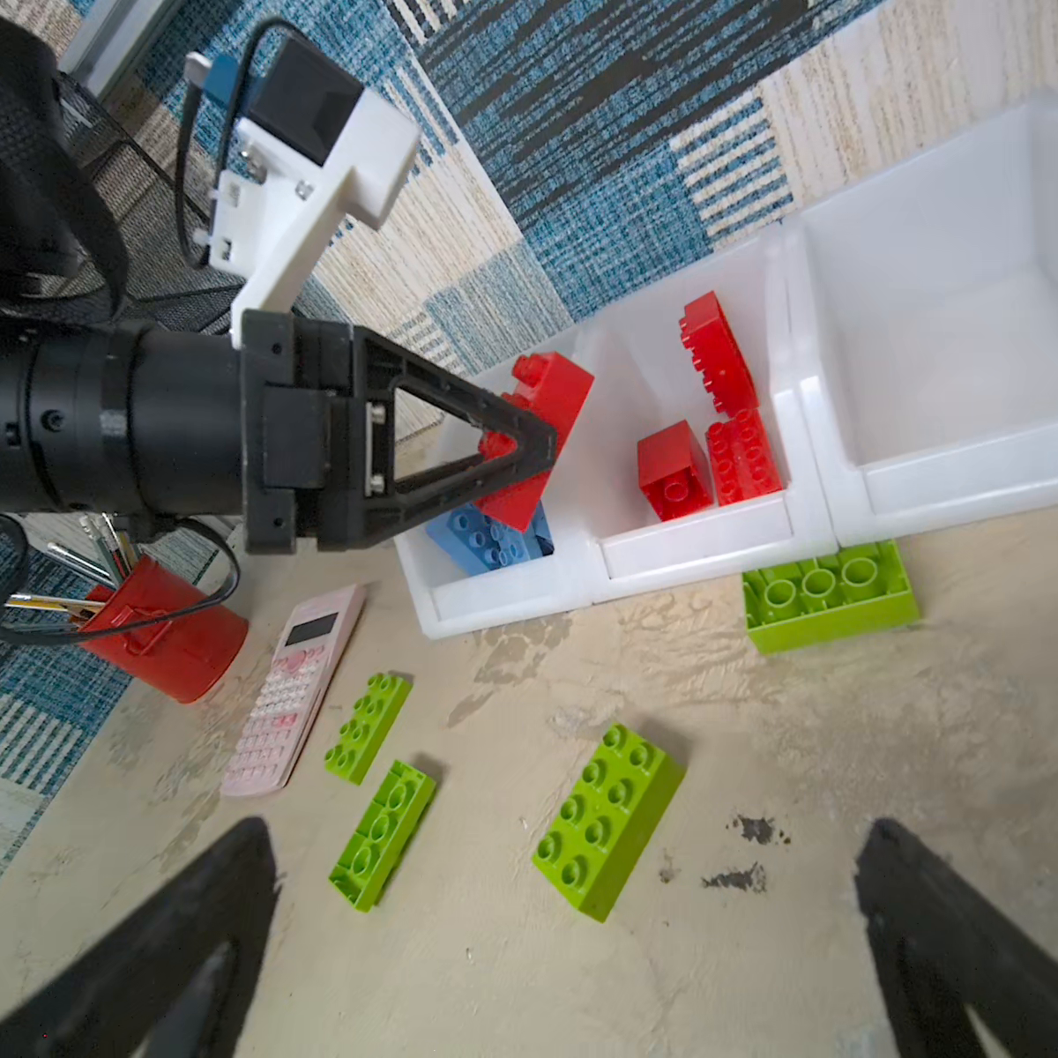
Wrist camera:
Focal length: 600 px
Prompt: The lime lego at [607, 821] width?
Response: To fit around the lime lego at [607, 821], the fingers should spread 3.6 centimeters.

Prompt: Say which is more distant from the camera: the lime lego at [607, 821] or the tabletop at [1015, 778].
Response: Comparing the tabletop at [1015, 778] and the lime lego at [607, 821], the more distant object is the lime lego.

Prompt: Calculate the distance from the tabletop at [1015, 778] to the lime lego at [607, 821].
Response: Between the tabletop at [1015, 778] and the lime lego at [607, 821], the distance is 14.0 centimeters.

